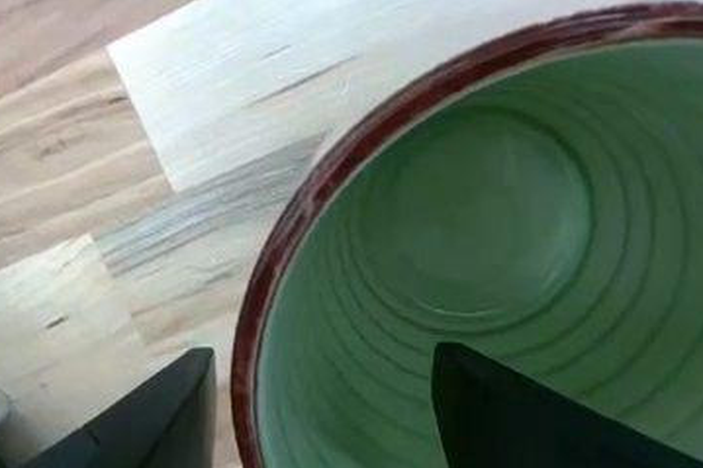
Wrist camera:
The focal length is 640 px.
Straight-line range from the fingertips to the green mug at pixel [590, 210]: 8.5 cm.
